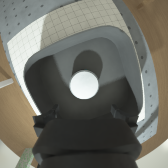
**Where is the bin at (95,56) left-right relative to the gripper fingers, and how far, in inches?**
Right 1.4 in.

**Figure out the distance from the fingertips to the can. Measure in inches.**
Around 4.6 in.

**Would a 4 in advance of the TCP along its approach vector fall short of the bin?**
Yes.

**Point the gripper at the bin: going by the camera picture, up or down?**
Up.

